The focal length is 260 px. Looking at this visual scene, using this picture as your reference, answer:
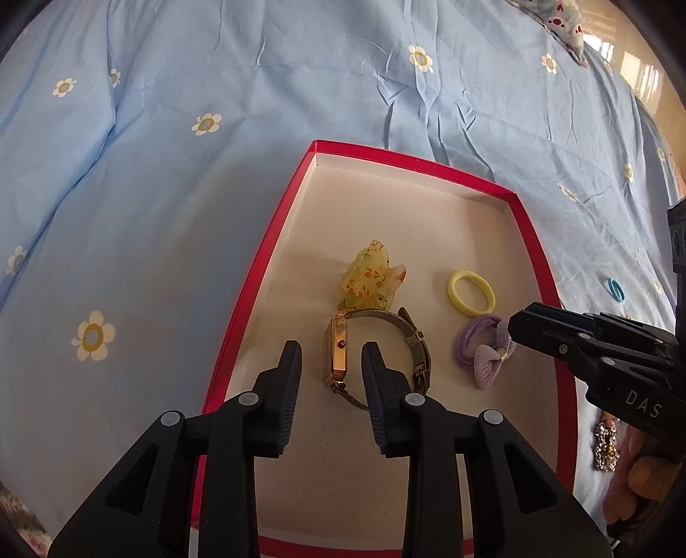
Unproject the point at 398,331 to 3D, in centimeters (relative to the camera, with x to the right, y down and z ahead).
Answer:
(4.0, 2.9, 15.2)

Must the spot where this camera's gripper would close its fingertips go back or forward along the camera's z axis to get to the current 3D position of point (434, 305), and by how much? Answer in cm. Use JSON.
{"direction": "forward", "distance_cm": 3.4}

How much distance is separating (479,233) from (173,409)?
271 mm

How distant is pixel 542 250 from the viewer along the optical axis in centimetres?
16.7

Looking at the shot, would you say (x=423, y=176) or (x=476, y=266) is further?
(x=423, y=176)

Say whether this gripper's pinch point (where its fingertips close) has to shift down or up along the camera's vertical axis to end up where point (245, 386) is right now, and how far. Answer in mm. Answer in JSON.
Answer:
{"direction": "down", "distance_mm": 20}

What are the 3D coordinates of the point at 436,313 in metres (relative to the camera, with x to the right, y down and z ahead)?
(0.068, 0.020, 0.161)

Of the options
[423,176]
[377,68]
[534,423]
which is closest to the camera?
[534,423]

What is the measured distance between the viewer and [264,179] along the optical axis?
245 millimetres

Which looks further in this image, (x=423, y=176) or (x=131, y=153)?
(x=131, y=153)

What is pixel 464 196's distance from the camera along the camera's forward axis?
22.6 centimetres

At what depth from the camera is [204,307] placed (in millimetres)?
169

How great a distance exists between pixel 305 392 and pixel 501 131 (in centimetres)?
46.2

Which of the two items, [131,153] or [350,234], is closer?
[350,234]

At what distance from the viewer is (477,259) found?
19.0 centimetres

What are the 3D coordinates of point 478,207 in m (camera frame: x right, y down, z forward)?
(0.144, -0.072, 0.222)

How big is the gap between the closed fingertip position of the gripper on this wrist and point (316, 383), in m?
0.020

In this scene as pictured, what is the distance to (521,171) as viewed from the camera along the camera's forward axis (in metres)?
0.290

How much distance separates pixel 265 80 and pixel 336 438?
0.420m

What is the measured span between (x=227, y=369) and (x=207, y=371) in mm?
45

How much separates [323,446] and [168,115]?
18.68 inches

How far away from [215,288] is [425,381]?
15.1cm

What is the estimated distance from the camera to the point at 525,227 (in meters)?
0.193

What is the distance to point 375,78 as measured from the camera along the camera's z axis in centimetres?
28.9

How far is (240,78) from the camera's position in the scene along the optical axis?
0.290m

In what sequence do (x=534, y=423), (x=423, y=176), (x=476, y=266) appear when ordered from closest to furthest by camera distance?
1. (x=534, y=423)
2. (x=476, y=266)
3. (x=423, y=176)

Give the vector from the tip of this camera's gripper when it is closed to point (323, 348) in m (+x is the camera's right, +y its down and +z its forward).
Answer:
(-0.004, 0.002, 0.013)
